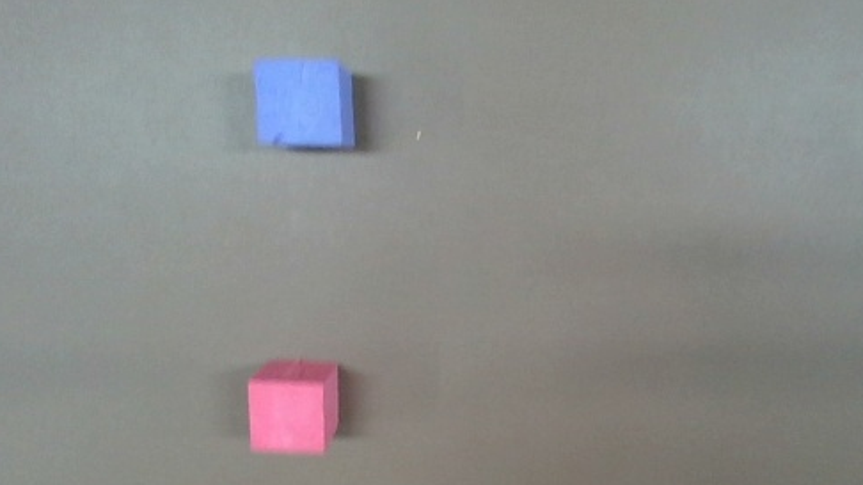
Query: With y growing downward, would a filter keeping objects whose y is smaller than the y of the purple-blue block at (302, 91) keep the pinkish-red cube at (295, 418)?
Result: no
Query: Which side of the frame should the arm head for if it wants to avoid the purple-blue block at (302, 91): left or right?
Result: right
